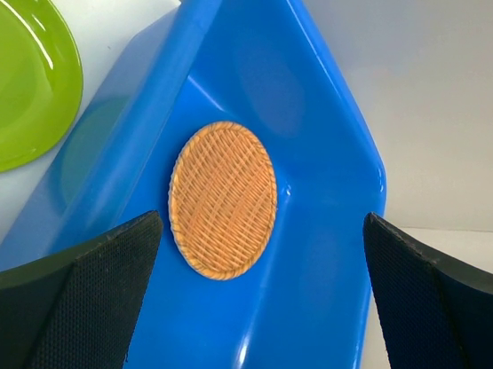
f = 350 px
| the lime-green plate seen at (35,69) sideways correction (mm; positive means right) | -167 |
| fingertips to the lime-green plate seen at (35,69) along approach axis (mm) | 136 |
